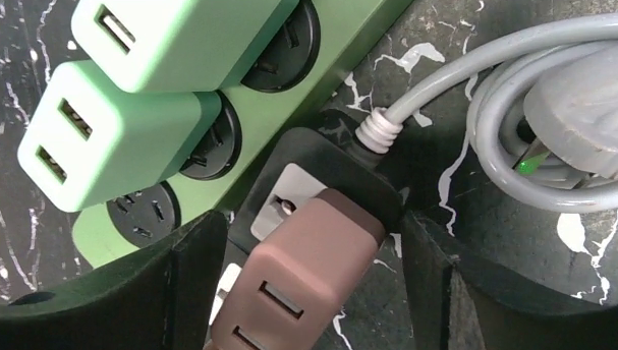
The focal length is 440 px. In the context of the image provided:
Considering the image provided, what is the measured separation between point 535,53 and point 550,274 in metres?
0.082

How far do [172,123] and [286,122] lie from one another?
0.126ft

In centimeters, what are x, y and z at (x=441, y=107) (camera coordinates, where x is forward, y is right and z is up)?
(15.4, 4.7, 2.4)

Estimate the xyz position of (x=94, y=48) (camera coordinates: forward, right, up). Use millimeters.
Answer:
(106, -50, 30)

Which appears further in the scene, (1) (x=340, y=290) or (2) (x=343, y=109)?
(2) (x=343, y=109)

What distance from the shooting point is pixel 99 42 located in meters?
0.105

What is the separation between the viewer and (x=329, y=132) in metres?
0.172

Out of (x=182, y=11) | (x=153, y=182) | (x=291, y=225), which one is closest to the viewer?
(x=182, y=11)

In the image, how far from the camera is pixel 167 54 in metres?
0.103

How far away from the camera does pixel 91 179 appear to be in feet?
0.399

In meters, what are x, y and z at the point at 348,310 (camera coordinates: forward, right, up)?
(0.193, 0.018, -0.059)

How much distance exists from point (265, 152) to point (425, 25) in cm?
7.1

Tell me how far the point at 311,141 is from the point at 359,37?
0.037m

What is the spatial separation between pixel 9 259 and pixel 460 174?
273mm

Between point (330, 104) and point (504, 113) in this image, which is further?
point (330, 104)

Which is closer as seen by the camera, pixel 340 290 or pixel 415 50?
pixel 340 290

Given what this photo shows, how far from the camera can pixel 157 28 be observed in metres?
0.098

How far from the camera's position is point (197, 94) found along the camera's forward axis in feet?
0.450

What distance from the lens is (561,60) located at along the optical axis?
0.371 feet

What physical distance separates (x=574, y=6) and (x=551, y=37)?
28 mm

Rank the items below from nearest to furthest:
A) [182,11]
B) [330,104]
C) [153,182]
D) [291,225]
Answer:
[182,11]
[291,225]
[153,182]
[330,104]

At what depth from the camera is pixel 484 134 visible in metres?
0.124

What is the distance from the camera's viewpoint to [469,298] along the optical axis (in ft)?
0.253
